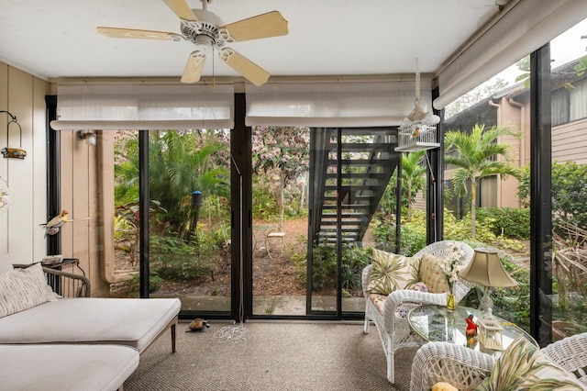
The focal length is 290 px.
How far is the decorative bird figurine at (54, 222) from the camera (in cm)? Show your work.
Edge pixels: (42, 228), (67, 211)
Real span ≈ 29.8 cm
Apparent span = √((67 − 42)² + (228 − 211)²) = 30 px
Depth = focal length × real span ÷ apparent span = 290 × 29.8 ÷ 30 = 288.1 cm
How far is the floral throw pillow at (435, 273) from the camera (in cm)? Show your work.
Edge pixels: (427, 254), (436, 293)
Real span ≈ 33.1 cm
Apparent span = √((436 − 427)² + (293 − 254)²) = 40 px
Depth = focal length × real span ÷ apparent span = 290 × 33.1 ÷ 40 = 240.0 cm
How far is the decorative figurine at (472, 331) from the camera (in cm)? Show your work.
Edge pixels: (471, 313), (471, 348)
Real span ≈ 18.6 cm
Apparent span = 348 − 313 = 35 px
Depth = focal length × real span ÷ apparent span = 290 × 18.6 ÷ 35 = 154.1 cm
